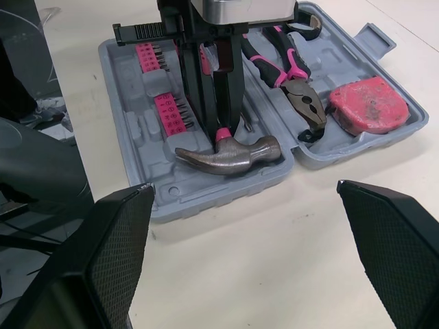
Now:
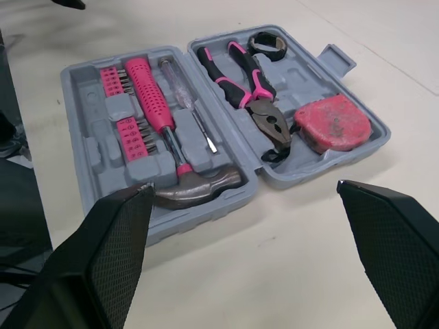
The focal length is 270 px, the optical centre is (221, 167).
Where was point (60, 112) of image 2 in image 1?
[98, 86]
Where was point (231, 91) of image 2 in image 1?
[266, 70]
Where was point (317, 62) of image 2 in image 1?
[353, 41]
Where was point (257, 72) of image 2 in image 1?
[292, 51]
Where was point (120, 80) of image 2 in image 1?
[155, 56]
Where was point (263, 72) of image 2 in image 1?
[297, 51]
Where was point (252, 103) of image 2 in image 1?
[287, 82]
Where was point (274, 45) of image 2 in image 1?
[309, 23]
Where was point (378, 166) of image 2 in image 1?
[413, 151]
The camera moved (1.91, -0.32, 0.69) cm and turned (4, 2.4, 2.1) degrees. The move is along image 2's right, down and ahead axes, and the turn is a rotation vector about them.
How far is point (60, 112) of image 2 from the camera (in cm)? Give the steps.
Match in image 1: (98, 86)
Lens distortion: small
With the camera's turn undone = (98, 86) rotated by (-4, -2.4, -2.1) degrees = (84, 109)
Shift in x = 84 − 60 = 24 px
Pixels from centre = 84 − 221 = -137 px
Depth = (focal length × move right − pixels from centre × move ahead) / shift = (270 × 1.91 − (-137) × 0.69) / 24 = (515.7 − (-94.53)) / 24 = 610.23 / 24 = 25.4 cm
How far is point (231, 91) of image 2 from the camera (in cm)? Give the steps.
Match in image 1: (266, 70)
Lens distortion: small
With the camera's turn undone = (266, 70) rotated by (-4, -2.4, -2.1) degrees = (250, 90)
Shift in x = 250 − 231 = 19 px
Pixels from centre = 250 − 221 = 29 px
Depth = (focal length × move right − pixels from centre × move ahead) / shift = (270 × 1.91 − 29 × 0.69) / 19 = (515.7 − 20.01) / 19 = 495.69 / 19 = 26.1 cm
